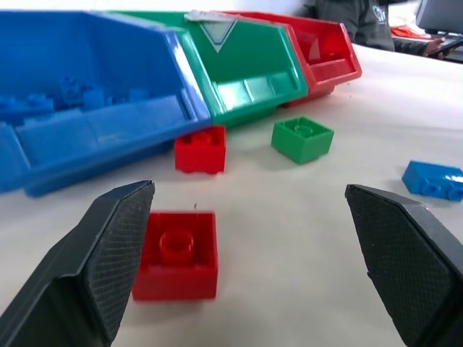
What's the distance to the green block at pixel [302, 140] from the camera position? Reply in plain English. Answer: It's roughly 205 mm from the lens.
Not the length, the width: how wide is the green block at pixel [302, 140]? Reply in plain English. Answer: 46 mm wide.
